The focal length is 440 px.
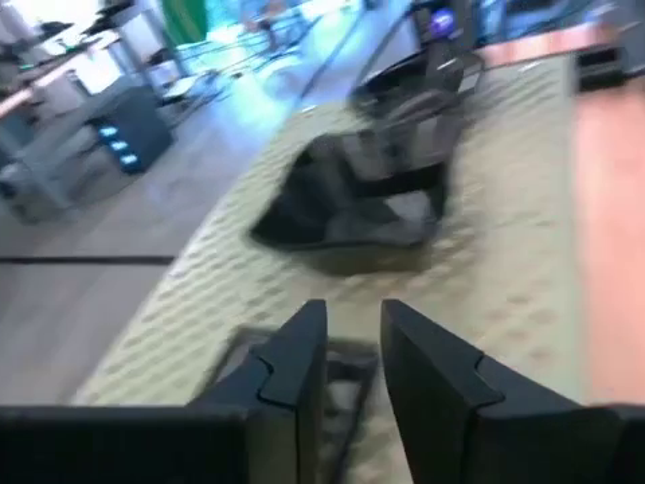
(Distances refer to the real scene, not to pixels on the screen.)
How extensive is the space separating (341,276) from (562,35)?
571 millimetres

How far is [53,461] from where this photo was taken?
0.118 ft

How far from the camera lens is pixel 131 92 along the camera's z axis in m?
3.140

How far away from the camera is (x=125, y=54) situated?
3613 mm

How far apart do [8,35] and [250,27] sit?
5.995 ft

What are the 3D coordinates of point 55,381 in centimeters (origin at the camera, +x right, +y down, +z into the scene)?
(-112.3, 58.5, 179.1)

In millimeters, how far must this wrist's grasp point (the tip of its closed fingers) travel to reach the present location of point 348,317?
78

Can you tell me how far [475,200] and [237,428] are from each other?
19.7cm

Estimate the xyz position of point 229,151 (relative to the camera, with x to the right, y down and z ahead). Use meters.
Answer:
(-0.628, -0.607, 2.916)

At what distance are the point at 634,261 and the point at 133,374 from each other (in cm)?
33.3

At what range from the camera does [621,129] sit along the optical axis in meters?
0.414

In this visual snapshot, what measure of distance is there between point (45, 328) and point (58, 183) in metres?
1.732

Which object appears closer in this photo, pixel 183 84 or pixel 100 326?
pixel 100 326

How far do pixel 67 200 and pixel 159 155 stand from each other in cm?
72.4

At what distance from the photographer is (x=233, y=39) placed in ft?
13.005

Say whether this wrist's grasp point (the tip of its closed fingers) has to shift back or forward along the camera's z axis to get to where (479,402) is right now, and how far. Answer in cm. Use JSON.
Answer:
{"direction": "back", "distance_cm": 5.0}

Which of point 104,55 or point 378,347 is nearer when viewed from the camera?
point 378,347

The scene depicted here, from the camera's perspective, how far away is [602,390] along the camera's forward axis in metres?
0.255

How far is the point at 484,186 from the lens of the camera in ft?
0.709

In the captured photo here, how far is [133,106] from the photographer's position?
10.355 ft

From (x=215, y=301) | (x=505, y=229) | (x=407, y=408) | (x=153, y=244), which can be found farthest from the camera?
(x=153, y=244)

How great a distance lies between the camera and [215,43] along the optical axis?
398.4cm

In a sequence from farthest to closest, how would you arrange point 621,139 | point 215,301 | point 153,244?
point 153,244 → point 621,139 → point 215,301

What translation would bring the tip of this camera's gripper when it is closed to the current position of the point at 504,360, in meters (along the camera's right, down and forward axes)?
(0.053, 0.020, 0.037)

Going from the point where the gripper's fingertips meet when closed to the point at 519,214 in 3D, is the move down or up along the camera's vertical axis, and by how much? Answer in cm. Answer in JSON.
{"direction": "up", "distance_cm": 3.2}

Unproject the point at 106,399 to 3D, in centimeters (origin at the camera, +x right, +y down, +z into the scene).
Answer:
(-10.2, 7.5, 20.2)
